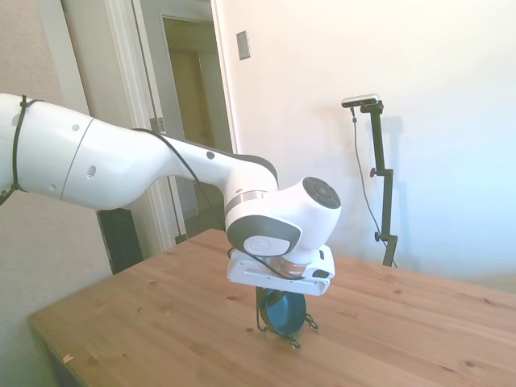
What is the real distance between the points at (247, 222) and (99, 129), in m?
0.22
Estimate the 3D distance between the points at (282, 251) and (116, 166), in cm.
26.1
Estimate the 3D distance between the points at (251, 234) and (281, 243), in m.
0.05
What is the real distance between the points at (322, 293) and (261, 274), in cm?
13.2
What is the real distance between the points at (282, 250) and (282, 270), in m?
0.08
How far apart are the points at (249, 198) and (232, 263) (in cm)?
17.1
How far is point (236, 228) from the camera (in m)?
0.46
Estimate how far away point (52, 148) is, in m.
0.34
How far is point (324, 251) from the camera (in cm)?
59.6
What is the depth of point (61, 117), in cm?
35.8
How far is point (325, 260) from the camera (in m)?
0.58
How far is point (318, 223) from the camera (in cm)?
47.4
